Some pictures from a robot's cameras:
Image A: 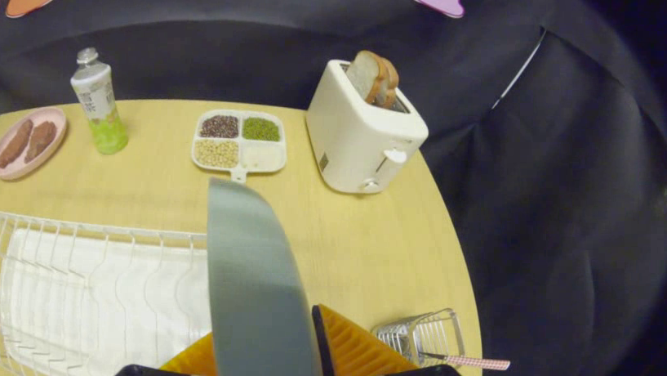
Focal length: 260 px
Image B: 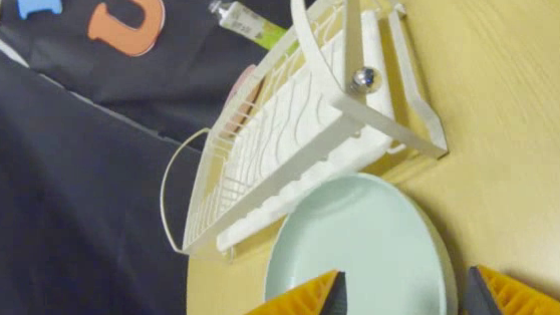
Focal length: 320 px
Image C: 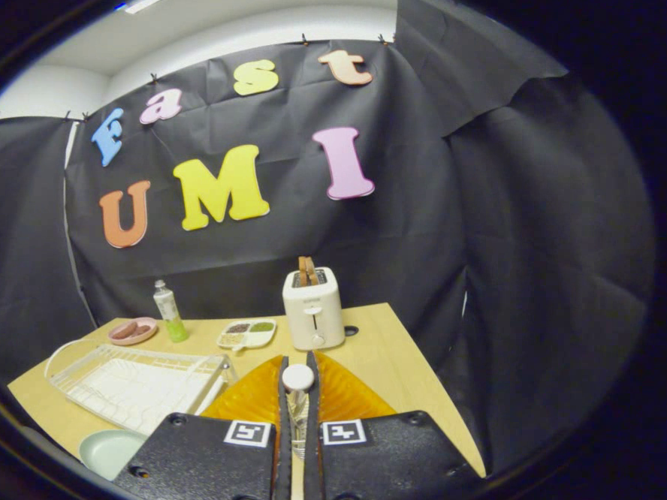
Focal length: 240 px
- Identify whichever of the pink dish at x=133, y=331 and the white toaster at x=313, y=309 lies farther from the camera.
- the pink dish
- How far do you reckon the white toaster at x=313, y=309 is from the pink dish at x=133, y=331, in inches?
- approx. 27.3 in
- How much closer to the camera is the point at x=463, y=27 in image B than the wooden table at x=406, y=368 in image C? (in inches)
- 7.1 in
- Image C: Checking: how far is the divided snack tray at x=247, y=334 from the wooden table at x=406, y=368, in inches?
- approx. 17.2 in
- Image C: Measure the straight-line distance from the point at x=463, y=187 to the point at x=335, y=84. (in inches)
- approx. 24.7 in
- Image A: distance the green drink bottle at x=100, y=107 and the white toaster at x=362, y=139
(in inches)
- approx. 15.8 in
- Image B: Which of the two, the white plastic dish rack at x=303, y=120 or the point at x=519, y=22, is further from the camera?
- the white plastic dish rack at x=303, y=120
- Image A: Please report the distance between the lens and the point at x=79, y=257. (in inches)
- approx. 8.2 in
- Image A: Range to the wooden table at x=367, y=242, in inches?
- approx. 16.8 in
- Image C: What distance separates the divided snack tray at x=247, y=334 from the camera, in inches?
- approx. 23.8 in
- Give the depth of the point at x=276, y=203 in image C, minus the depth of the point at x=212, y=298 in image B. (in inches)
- 10.6 in
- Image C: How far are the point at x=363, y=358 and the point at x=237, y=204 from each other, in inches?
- approx. 26.1 in
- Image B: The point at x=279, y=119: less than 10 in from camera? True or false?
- false
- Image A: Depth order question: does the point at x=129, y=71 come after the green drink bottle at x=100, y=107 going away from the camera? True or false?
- true
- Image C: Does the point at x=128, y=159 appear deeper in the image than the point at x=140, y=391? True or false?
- true
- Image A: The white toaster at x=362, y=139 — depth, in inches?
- approx. 14.4 in
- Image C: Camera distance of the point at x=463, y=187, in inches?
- approx. 28.9 in
